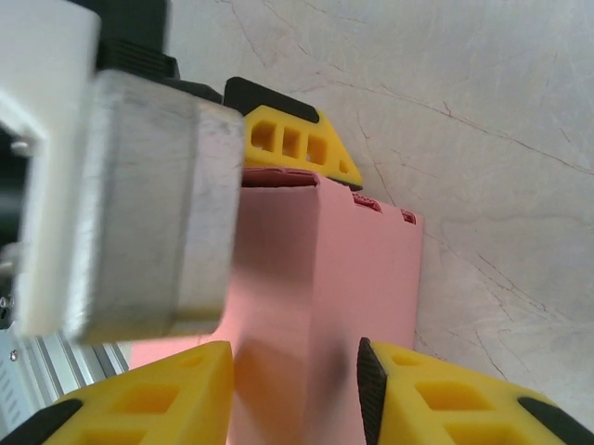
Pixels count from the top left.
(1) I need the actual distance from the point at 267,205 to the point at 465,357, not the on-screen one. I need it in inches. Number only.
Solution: 4.6
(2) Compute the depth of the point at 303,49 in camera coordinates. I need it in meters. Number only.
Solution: 0.208
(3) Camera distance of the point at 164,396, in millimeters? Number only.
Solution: 70
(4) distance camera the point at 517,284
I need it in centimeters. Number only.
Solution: 14.6
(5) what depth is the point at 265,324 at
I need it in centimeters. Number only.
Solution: 8.9
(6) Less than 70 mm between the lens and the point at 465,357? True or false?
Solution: False
